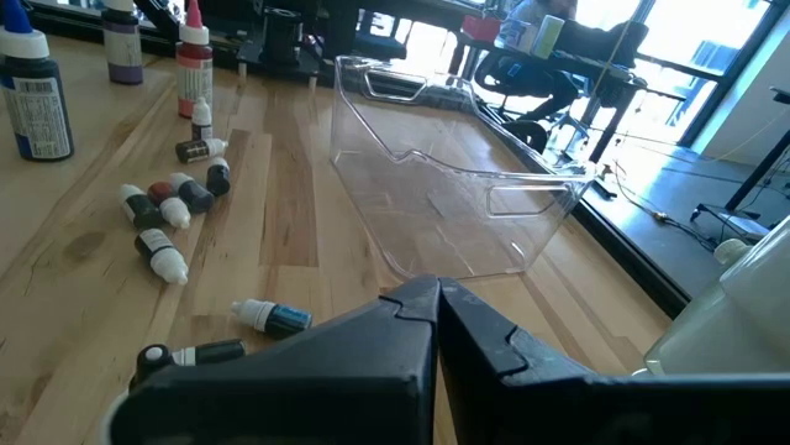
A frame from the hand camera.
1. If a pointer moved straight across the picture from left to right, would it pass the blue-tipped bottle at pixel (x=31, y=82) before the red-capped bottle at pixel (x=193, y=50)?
yes
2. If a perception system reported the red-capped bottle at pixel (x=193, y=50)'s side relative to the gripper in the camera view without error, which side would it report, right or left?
left
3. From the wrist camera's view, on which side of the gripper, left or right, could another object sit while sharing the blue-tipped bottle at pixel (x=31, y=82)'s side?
left
